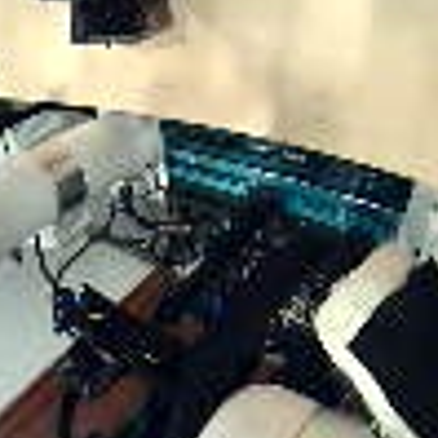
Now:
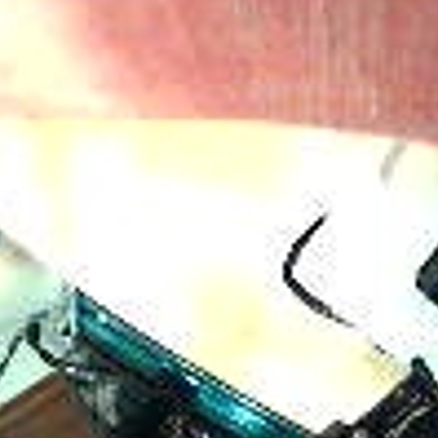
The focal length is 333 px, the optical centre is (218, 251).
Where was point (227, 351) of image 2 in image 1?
[313, 119]
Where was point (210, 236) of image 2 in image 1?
[283, 22]
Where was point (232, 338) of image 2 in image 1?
[315, 105]
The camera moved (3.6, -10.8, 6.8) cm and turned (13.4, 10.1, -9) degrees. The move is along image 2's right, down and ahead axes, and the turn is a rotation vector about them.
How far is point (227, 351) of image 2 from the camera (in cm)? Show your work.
In image 1: (313, 119)
Lens distortion: too large to triangulate
Estimated depth ≈ 23.3 cm
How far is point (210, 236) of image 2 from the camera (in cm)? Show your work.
In image 1: (283, 22)
Lens distortion: too large to triangulate
Estimated depth ≈ 20.9 cm
